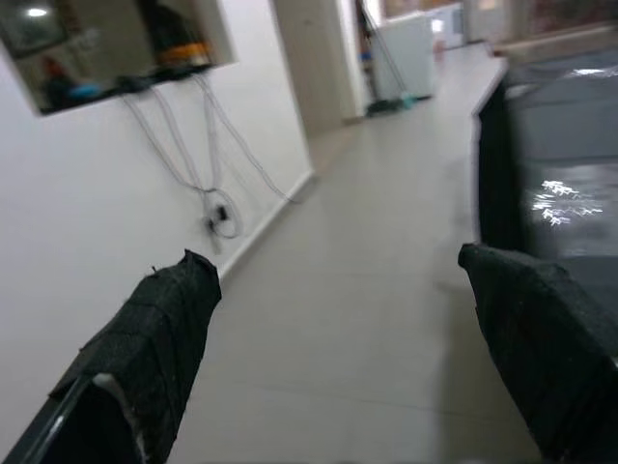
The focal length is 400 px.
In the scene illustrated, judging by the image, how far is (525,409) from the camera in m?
0.078

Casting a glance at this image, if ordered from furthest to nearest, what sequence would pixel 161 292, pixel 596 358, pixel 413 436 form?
pixel 413 436
pixel 161 292
pixel 596 358

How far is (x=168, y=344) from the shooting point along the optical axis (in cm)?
7.4

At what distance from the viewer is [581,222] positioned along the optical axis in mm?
261

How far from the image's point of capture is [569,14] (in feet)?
3.086

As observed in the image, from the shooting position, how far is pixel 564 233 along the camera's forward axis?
0.845 ft

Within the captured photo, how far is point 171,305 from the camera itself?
0.257ft

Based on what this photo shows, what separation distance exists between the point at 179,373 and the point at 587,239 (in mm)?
268

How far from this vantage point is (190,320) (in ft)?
0.280

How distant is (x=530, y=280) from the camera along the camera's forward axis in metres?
0.085

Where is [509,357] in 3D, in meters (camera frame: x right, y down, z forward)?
(0.043, 0.026, 0.080)

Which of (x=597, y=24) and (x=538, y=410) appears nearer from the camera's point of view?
(x=538, y=410)

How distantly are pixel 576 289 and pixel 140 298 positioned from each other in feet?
0.307

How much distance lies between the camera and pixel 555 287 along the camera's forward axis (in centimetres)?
8.0

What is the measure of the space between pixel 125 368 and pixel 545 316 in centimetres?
7.6

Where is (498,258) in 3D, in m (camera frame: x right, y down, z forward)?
(0.047, 0.006, 0.093)

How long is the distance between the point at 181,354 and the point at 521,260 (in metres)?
0.085

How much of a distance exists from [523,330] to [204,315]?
2.81 inches

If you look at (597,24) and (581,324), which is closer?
(581,324)

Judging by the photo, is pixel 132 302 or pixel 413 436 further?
pixel 413 436

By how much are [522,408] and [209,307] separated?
0.075 metres

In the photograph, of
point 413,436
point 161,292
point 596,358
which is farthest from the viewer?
point 413,436

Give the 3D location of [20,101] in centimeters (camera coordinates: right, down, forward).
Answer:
(-64.3, -29.7, 87.3)
